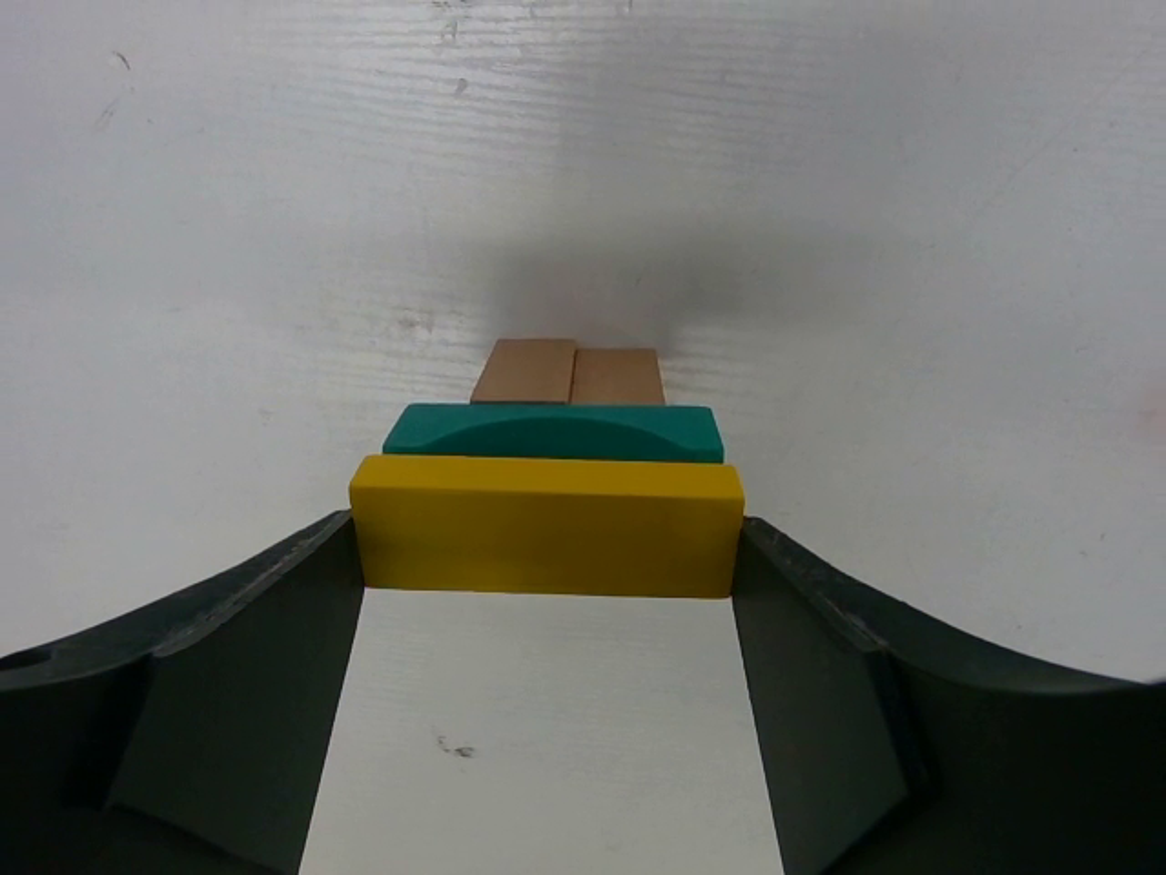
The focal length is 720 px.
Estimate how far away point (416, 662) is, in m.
0.280
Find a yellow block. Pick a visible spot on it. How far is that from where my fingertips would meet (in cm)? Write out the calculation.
Where the fingertips would meet: at (549, 530), depth ≈ 14.9 cm
Yellow block: at (443, 520), depth ≈ 13.7 cm
Forward = object depth - fingertip depth = 13.7 - 14.9 = -1.2 cm
Right of the fingertips ≈ -2.0 cm
Down from the fingertips ≈ -0.3 cm
Total distance = sqrt(forward^2 + right^2 + down^2) = sqrt((-1.2)^2 + (-2.0)^2 + (-0.3)^2) = 2.4 cm
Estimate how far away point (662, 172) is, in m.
0.196
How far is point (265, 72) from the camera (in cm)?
19.0
